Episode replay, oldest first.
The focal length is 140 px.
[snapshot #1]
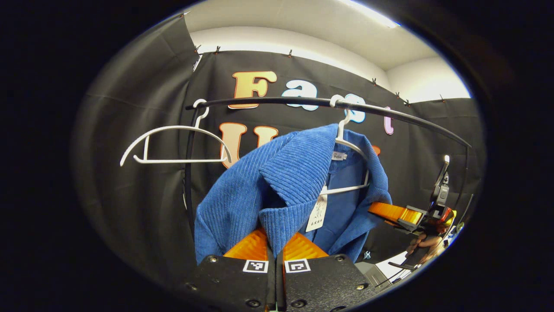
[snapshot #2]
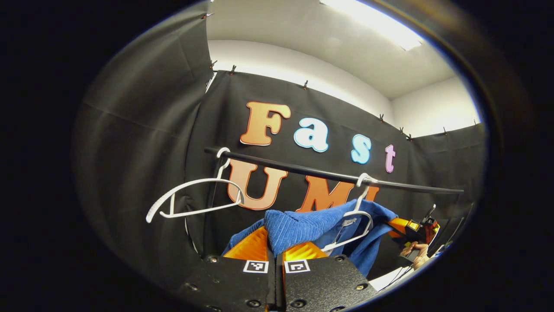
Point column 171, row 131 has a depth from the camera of 22.4 inches.
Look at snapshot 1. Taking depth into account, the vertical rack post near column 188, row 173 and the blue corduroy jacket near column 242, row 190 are 11.4 inches apart.
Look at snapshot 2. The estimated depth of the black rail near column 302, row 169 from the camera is 11.4 inches.
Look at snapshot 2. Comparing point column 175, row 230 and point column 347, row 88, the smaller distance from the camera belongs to point column 175, row 230.
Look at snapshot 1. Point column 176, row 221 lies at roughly 25.1 inches from the camera.
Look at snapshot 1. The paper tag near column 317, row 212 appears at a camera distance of 8.8 inches.
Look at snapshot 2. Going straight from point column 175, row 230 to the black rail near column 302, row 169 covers 35.3 inches.
